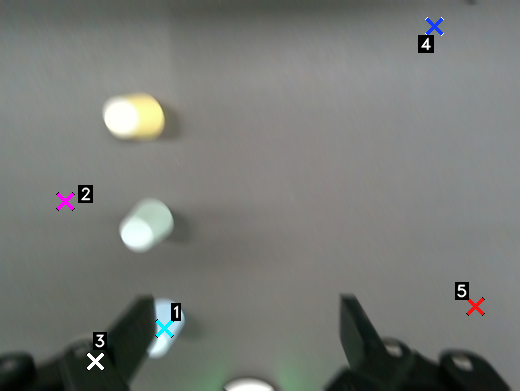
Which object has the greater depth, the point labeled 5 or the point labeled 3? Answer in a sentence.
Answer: Depth comparison of the point labeled 5 and the point labeled 3: the farther is the point labeled 5.
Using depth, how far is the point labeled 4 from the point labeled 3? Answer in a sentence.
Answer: Measured in 3D, the distance from the point labeled 4 to the point labeled 3 is 63.4 centimetres.
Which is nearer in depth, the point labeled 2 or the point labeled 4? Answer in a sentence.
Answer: Of the point labeled 2 and the point labeled 4, the camera is closer to the point labeled 4.
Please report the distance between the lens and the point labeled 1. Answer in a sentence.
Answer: Seen from the camera, the point labeled 1 lies at a depth of 59.2 centimetres.
